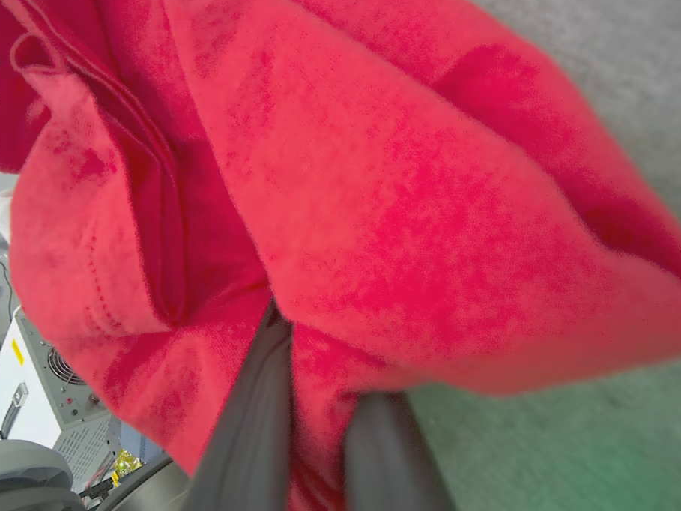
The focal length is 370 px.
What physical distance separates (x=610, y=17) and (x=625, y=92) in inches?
0.62

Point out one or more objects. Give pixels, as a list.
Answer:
- garment [395, 192]

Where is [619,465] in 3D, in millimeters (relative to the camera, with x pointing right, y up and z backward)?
(58, -44, -79)

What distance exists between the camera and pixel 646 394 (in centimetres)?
7.6

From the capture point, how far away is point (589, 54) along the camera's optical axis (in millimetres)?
76

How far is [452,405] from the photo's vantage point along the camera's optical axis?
0.094 metres

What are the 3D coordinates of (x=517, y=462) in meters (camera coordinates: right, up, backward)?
(0.041, -0.048, -0.088)

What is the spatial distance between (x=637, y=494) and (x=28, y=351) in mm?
1237

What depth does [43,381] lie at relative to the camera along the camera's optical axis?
85.4 centimetres

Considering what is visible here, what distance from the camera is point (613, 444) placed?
7.9 centimetres

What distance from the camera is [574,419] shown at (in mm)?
82

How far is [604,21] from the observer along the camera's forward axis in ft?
0.246

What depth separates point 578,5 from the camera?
0.077 meters

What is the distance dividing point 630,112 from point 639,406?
58 mm
